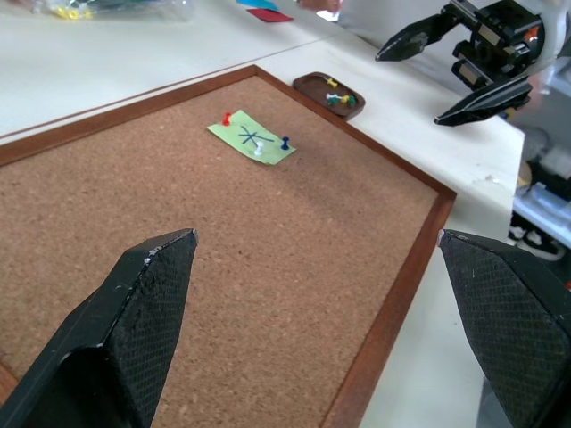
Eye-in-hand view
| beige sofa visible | No. |
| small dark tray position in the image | (303, 86) |
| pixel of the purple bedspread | No purple bedspread in this image. |
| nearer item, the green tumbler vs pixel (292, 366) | No green tumbler in this image. |
